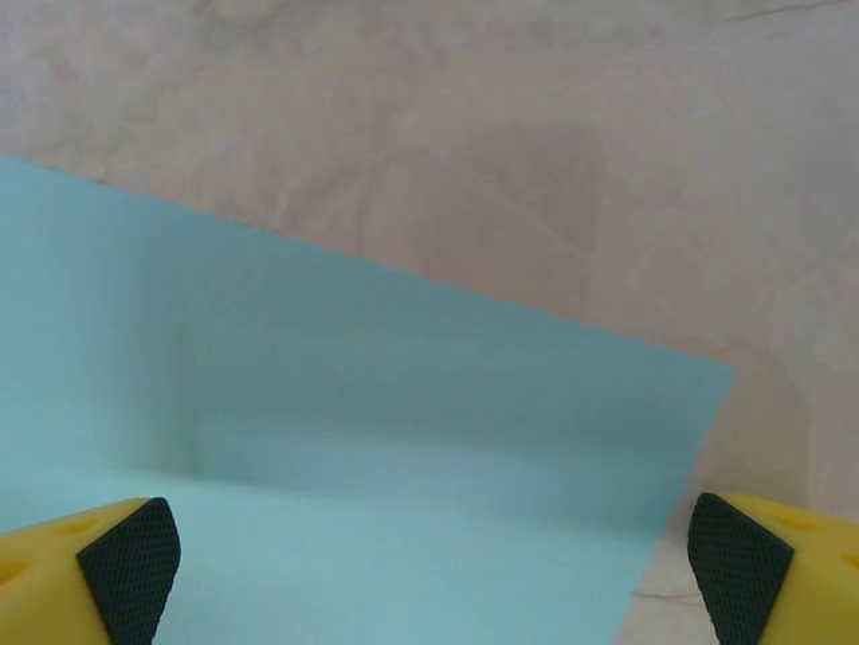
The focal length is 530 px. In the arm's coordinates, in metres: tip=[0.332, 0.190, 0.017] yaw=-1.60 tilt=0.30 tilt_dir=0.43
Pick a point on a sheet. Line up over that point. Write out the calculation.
Sheet: pixel (336, 444)
Going straight down, the gripper lands at: (436, 503)
Offset right in the picture ≈ -0.018 m
Offset up in the picture ≈ 0.010 m
Picture right, in the arm's axes = (cos(yaw), sin(yaw)) = (cos(-1.60), sin(-1.60)) = (-0.029, -1.000)
Picture up, in the arm's axes = (-sin(yaw), cos(yaw)) = (1.000, -0.029)
Move = offset right · picture right + offset up · picture up = -0.018 · (-0.029, -1.000) + 0.010 · (1.000, -0.029) = (0.011, 0.018) m
Target = tip + move = (0.332, 0.190) + (0.011, 0.018) = (0.343, 0.208) m
Length of the move = √(0.011² + 0.018²) = 0.021 m
Lined up already (within 0.02 m)? 0.021 ≥ 0.02, so no
